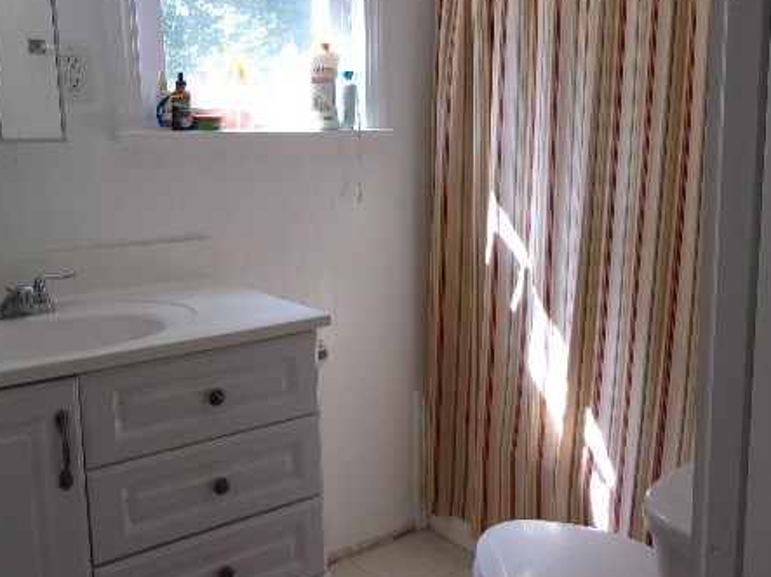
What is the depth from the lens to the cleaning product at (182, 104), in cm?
195.0
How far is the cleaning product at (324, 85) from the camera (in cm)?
221.9
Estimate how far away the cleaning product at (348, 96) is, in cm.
227.2
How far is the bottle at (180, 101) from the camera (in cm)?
195.0
